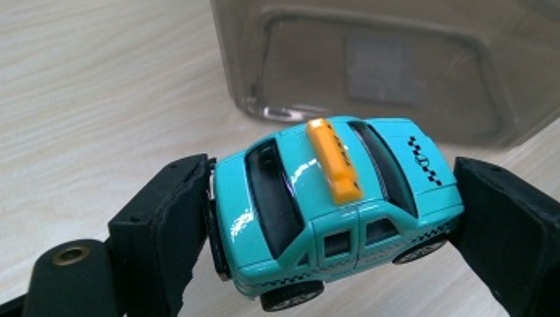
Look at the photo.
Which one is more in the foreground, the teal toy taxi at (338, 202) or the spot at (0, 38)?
The teal toy taxi at (338, 202), I think.

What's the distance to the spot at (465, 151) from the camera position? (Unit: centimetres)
Somewhere near 22.5 centimetres.

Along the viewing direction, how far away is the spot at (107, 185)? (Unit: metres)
Approximately 0.196 metres.

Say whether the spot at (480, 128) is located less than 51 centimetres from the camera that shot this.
Yes.

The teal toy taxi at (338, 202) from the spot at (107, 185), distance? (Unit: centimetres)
They're about 15.9 centimetres apart.

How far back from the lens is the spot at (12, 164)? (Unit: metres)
About 0.199 metres from the camera.

